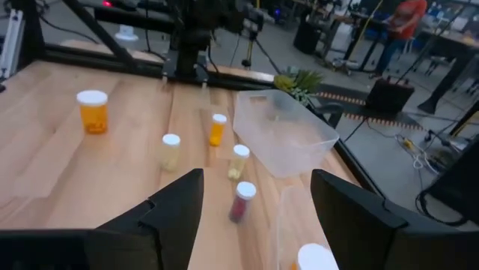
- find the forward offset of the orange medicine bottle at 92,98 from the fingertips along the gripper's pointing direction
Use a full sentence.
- Projected onto the approach axis, the distance from the fingertips to the orange medicine bottle at 92,98 comes to 12 inches.
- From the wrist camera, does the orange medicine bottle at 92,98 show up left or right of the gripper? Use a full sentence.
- For alignment with the orange medicine bottle at 92,98, the direction of travel is left.
